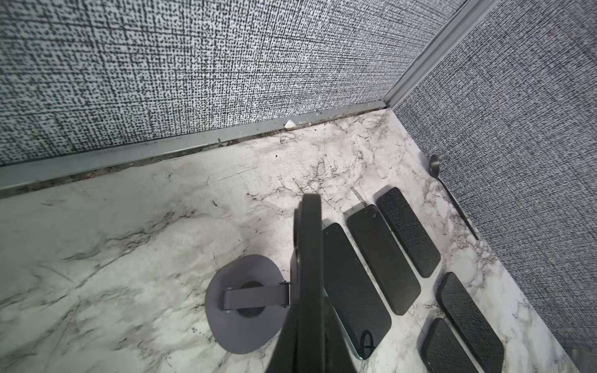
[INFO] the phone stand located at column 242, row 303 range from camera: 7.9 inches
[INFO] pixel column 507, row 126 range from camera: 18.0 inches
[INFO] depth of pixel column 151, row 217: 8.2 inches
